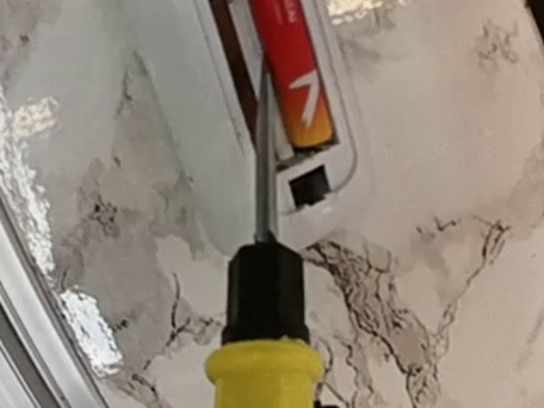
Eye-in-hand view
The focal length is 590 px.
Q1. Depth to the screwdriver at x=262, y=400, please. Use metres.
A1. Approximately 0.081m.

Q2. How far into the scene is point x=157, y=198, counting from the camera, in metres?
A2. Approximately 0.150m.

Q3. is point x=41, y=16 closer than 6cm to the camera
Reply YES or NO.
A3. NO.

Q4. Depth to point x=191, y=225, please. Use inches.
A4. Approximately 6.0in.

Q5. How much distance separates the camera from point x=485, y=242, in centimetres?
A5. Approximately 17.7cm.

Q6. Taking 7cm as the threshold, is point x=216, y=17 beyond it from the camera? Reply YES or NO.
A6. YES.

